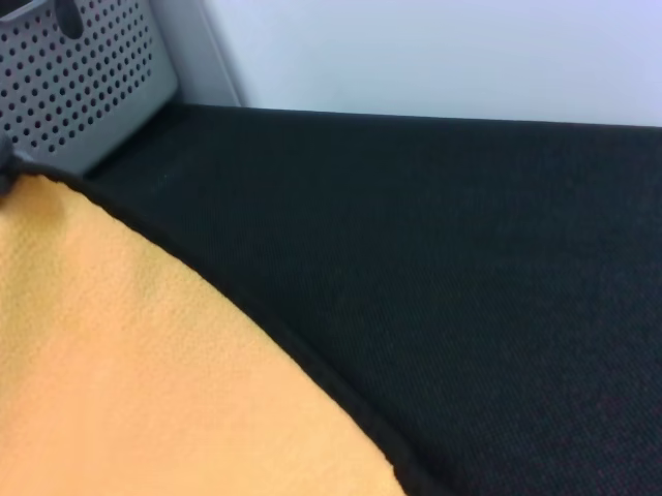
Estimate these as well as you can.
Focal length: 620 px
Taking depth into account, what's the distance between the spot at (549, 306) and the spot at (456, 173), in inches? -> About 5 in.
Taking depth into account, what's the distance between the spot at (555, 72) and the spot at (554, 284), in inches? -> About 7 in.
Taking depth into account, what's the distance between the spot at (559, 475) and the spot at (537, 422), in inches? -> About 1 in.
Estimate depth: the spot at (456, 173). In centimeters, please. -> About 38 cm.
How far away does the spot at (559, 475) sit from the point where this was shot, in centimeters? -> About 22 cm.
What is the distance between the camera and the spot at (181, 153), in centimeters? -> About 51 cm.
